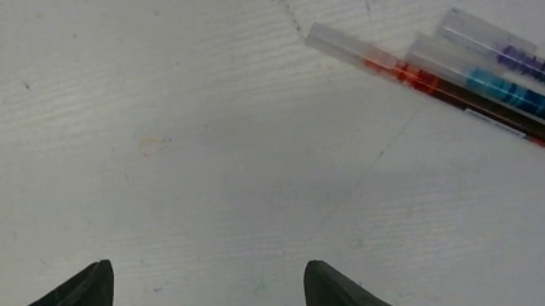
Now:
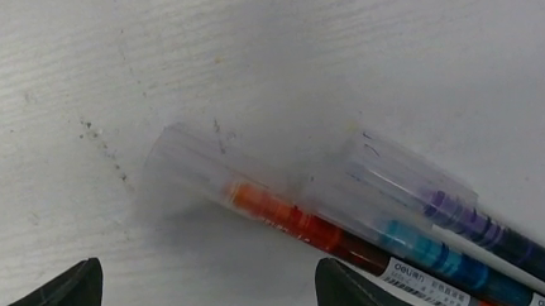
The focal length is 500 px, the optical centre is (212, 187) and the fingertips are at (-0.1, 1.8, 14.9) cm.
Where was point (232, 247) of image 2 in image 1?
[364, 87]
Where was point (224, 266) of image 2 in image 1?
[359, 96]
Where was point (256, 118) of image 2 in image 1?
out of view
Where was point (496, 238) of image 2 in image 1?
out of view
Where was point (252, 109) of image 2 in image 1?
out of view
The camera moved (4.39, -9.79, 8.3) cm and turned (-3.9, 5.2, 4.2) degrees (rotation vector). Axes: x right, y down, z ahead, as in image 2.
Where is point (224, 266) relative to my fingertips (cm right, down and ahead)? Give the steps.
In image 1: (359, 96)
Lens distortion: small
Corrected for the turn = (359, 96) rotated by (3.9, -5.2, -4.2) degrees = (305, 54)
Shift in y = 54 − 266 = -212 px
Pixels from centre = 54 − 187 = -133 px
Depth = (focal length × move down − pixels from centre × move ahead) / shift = (500 × (-9.79) − (-133) × 8.3) / (-212) = (-4895 − (-1103.9)) / (-212) = -3791.1 / (-212) = 17.9 cm
Right of the camera = (x − centre x) × depth / focal length = (224 − 212) × 17.9 / 500 = 0.4 cm
Down from the camera = (y − centre y) × depth / focal length = (266 − 187) × 17.9 / 500 = 2.8 cm
From the fingertips = (right, down, depth) − fingertips = (0.4, 2.8, 17.9) − (-0.1, 1.8, 14.9) = (0.5, 1.0, 3.0) cm
If I closed now, would that point be between the fingertips? no
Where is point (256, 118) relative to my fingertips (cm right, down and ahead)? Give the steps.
In image 1: out of view, so can't triangulate
Depth by eye ≈ 15.9 cm
Right of the camera = (x − centre x) × depth / focal length = (256 − 212) × 15.9 / 500 = 1.4 cm
Down from the camera = (y − centre y) × depth / focal length = (118 − 187) × 15.9 / 500 = -2.2 cm
From the fingertips = (right, down, depth) − fingertips = (1.4, -2.2, 15.9) − (-0.1, 1.8, 14.9) = (1.5, -4.0, 1.0) cm
If I closed now, would that point be between the fingertips? no
